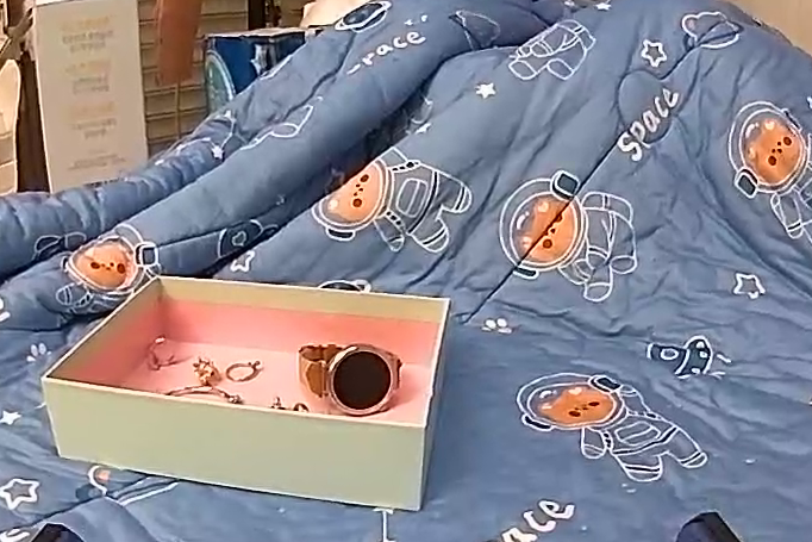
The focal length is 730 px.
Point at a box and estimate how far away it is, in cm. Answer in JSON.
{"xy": [110, 418], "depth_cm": 34.8}
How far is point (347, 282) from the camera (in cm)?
55.1
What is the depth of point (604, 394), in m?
0.434
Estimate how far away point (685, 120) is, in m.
0.526
